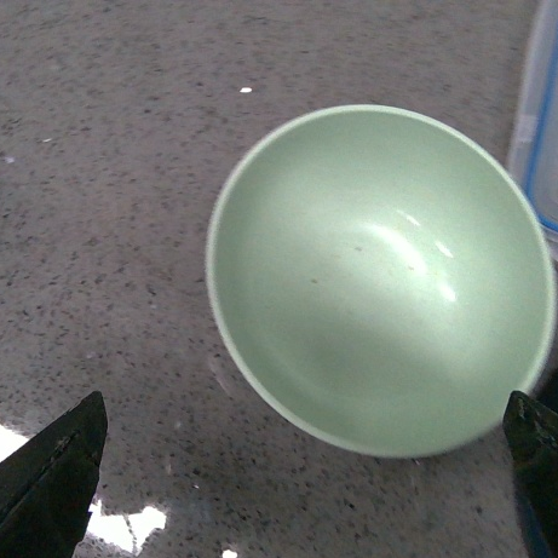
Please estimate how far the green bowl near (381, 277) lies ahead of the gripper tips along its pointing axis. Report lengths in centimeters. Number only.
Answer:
12.1
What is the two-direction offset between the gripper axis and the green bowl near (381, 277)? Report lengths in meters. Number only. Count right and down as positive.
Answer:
+0.049, +0.034
